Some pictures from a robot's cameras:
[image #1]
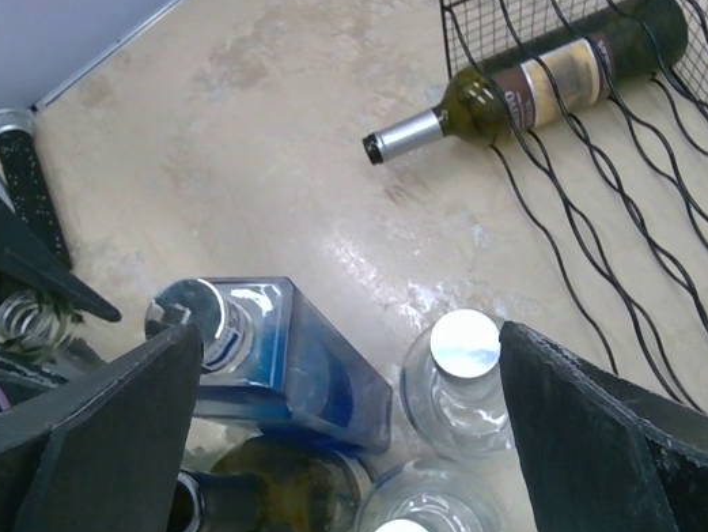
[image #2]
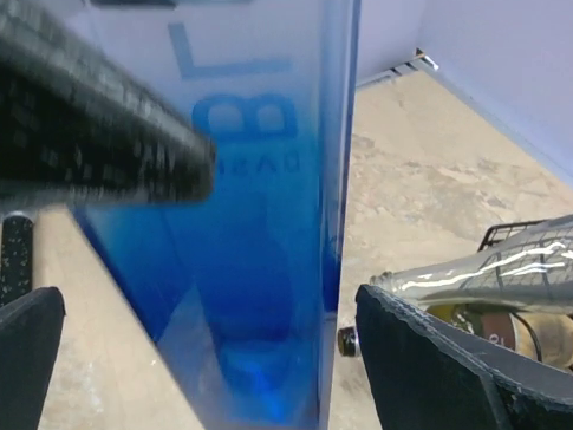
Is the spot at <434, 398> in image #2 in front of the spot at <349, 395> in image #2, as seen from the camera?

yep

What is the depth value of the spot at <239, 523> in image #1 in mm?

Roughly 248 millimetres from the viewpoint.

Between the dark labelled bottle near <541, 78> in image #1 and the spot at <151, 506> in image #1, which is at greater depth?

It would be the dark labelled bottle near <541, 78> in image #1.

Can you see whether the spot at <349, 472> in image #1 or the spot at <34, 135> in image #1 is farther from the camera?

It's the spot at <34, 135> in image #1.

